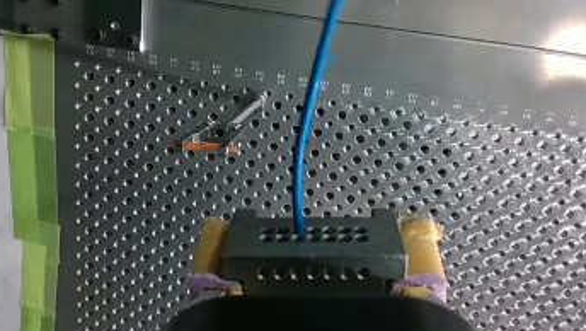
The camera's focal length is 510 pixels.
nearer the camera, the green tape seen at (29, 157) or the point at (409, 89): the point at (409, 89)
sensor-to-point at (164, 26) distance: 47 centimeters
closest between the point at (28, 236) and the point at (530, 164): the point at (530, 164)
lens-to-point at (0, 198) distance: 54 centimeters
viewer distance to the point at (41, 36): 48 centimeters
